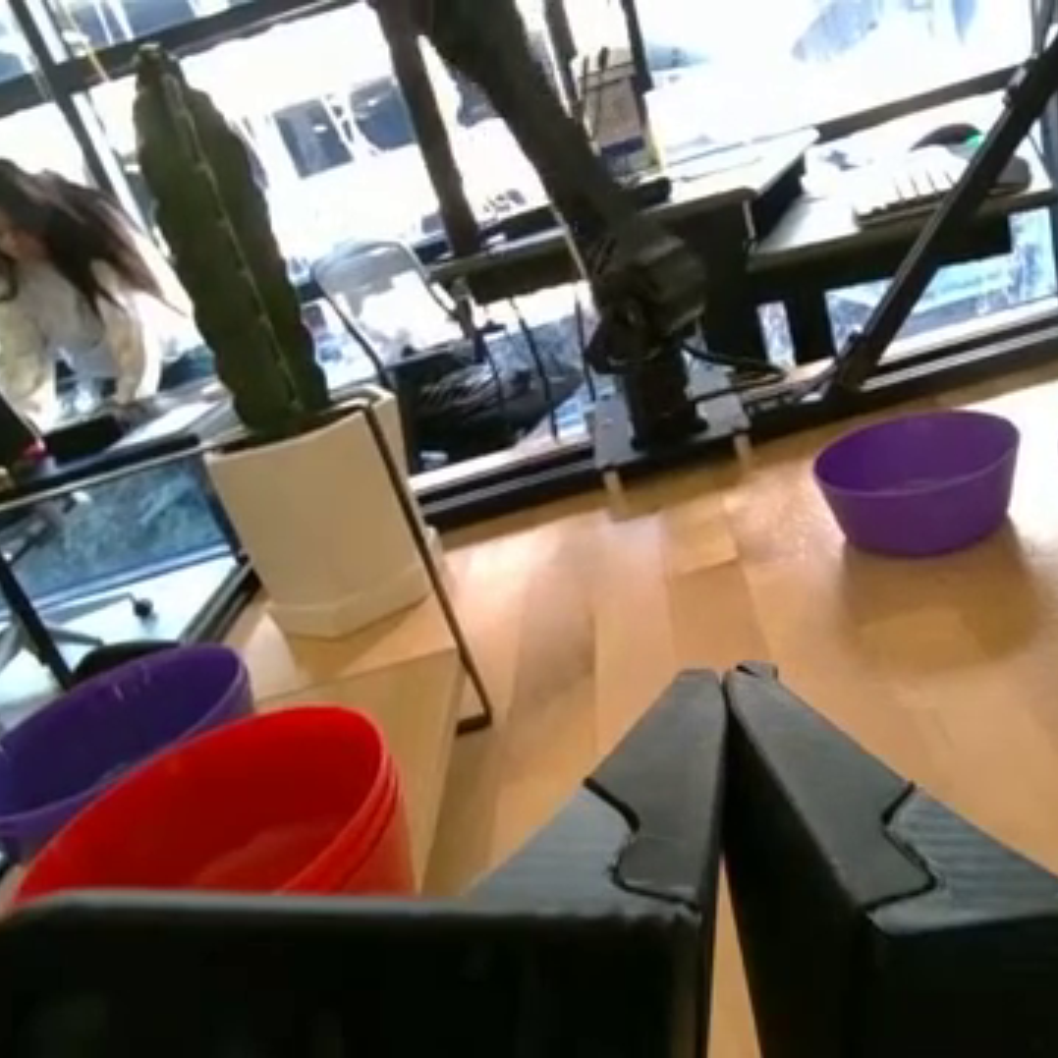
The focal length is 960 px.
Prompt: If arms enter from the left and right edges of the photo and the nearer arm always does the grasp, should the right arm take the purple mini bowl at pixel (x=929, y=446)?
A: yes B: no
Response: A

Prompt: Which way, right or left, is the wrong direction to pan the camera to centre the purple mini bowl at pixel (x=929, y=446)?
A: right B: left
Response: B

